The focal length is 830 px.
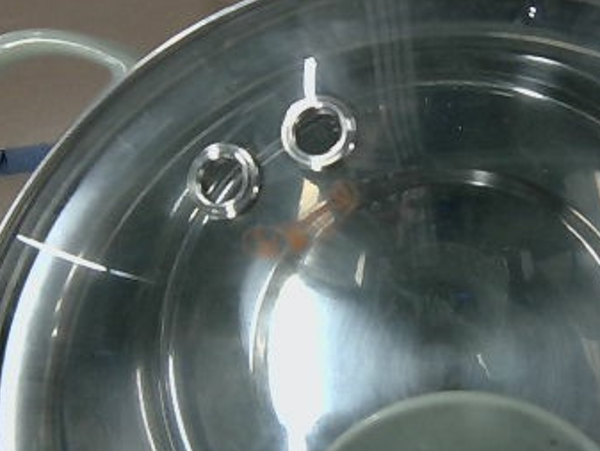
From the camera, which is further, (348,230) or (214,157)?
(348,230)

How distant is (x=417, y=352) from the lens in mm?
273

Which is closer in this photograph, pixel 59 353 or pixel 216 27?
pixel 216 27

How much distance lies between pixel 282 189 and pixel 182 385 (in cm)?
7.1

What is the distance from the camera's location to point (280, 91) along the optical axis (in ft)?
0.701

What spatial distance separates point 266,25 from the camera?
194 mm

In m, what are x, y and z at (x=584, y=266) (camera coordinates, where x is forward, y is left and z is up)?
(0.259, -0.092, -0.013)

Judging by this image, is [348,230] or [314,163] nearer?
[314,163]

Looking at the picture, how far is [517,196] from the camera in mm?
259

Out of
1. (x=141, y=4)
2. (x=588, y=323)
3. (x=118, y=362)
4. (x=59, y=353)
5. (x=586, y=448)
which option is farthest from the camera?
(x=141, y=4)

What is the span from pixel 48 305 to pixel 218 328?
2.85 inches

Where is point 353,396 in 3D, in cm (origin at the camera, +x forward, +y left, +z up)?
(27.8, -1.8, -5.7)

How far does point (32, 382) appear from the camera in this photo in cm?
21.4

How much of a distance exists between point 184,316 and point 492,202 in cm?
10.4

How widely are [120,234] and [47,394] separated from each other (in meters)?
0.044

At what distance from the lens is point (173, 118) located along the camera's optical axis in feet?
0.682

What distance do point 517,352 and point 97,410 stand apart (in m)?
0.131

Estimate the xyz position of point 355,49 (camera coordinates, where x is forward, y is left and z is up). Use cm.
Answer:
(20.4, -1.4, 4.4)

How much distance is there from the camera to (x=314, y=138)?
0.239 metres

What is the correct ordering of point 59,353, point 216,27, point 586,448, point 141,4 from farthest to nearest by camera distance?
1. point 141,4
2. point 59,353
3. point 216,27
4. point 586,448

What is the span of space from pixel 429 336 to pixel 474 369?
0.019m

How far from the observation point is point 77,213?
0.211 metres

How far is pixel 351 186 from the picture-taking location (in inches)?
10.38
